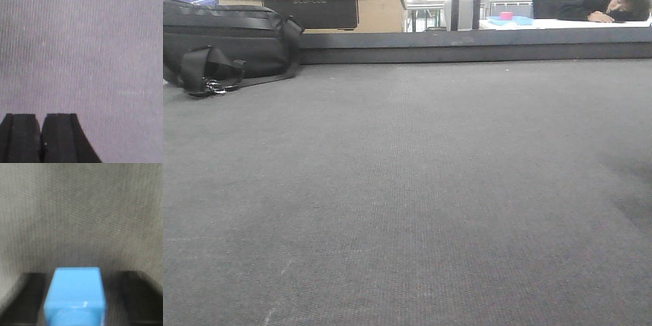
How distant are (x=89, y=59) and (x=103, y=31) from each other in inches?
1.07

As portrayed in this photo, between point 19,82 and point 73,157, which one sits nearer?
point 73,157

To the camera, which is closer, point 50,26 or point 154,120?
point 50,26

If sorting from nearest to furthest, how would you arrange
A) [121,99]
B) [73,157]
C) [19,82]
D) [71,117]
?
[73,157] → [71,117] → [19,82] → [121,99]

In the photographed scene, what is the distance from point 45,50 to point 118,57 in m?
0.065

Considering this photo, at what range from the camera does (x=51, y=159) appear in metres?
0.081

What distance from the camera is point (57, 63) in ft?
0.798

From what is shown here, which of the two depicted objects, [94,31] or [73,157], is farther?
[94,31]

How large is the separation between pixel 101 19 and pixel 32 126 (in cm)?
16.9

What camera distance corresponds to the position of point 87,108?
0.254 meters

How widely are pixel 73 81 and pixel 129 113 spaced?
5.8 centimetres

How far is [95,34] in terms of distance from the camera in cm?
24.7

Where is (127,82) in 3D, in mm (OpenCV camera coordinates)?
(40, 0, 258)

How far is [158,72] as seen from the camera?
0.263 metres

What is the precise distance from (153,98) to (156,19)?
71mm

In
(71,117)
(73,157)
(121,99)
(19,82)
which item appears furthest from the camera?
(121,99)

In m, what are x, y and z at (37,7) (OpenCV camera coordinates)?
(-0.038, -0.065, 0.234)

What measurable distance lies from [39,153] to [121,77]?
180 millimetres

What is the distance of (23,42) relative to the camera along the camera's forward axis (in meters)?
0.234

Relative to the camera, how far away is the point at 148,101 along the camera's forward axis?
26.5cm

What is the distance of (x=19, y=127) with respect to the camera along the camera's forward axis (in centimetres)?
9.5

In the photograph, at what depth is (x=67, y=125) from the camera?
0.322ft

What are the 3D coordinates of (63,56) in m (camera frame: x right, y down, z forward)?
(-0.016, -0.022, 0.244)
